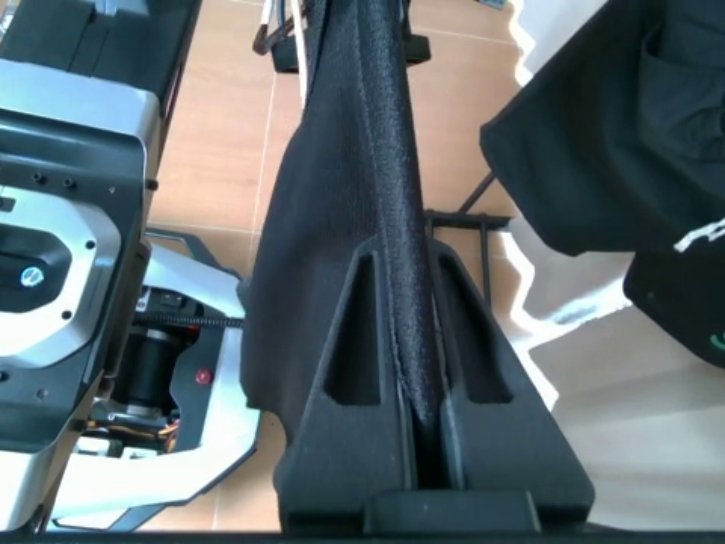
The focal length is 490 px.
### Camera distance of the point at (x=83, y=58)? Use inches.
17.2

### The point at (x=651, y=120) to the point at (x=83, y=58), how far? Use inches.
21.9

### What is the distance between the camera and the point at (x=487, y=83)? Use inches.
67.5

